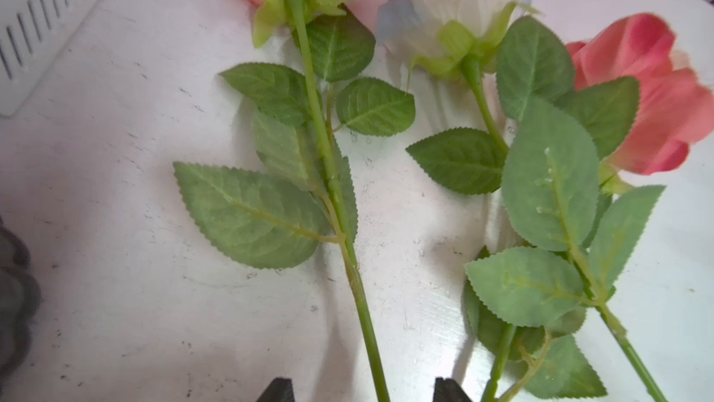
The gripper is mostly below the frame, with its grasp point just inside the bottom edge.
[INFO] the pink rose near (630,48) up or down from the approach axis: Up
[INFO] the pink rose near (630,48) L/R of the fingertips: Right
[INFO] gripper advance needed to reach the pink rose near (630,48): 3.9 in
